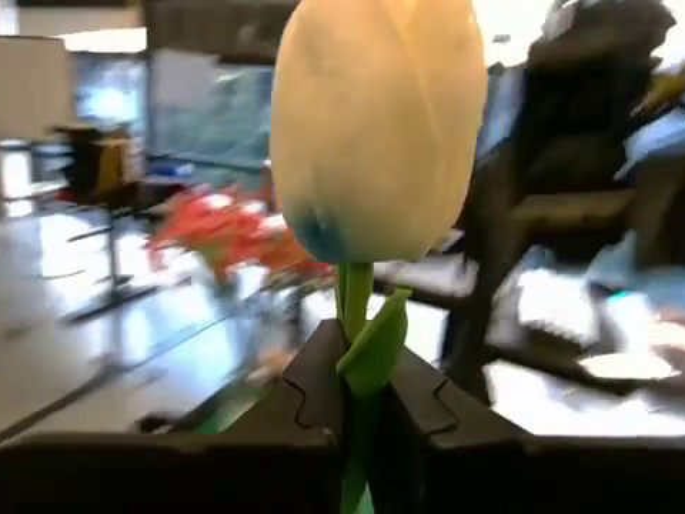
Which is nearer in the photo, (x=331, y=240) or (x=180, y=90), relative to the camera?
(x=331, y=240)

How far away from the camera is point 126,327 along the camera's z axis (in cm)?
267.0

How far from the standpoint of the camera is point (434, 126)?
0.079m

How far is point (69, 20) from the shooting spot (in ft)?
11.024

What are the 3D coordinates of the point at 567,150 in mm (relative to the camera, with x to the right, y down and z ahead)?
(115, -55, 245)

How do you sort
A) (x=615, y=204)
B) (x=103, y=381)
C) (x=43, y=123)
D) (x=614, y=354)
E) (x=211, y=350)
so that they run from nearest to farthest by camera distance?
1. (x=615, y=204)
2. (x=614, y=354)
3. (x=103, y=381)
4. (x=211, y=350)
5. (x=43, y=123)

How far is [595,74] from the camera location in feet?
0.785

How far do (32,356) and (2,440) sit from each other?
65.9 cm

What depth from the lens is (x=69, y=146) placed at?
2255 millimetres

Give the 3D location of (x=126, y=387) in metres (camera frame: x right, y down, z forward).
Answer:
(-1.037, 0.626, 2.132)

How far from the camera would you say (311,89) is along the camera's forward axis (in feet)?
0.258

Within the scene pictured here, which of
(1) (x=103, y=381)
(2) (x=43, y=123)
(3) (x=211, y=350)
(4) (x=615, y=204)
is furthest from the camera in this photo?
(2) (x=43, y=123)

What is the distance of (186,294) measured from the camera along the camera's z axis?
3.245 m

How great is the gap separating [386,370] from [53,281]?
12.085ft

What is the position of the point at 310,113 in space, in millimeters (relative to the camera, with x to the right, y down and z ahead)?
(-6, -25, 80)

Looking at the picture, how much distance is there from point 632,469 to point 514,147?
9.35 inches

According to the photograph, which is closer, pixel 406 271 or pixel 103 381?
pixel 406 271

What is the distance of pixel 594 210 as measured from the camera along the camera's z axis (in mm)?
240

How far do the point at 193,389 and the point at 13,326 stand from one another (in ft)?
4.067

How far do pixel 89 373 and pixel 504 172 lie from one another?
96.53 inches

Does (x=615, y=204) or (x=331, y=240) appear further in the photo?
(x=615, y=204)

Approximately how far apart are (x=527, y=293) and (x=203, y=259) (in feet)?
3.067

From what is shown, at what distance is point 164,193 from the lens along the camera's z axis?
8.354 ft
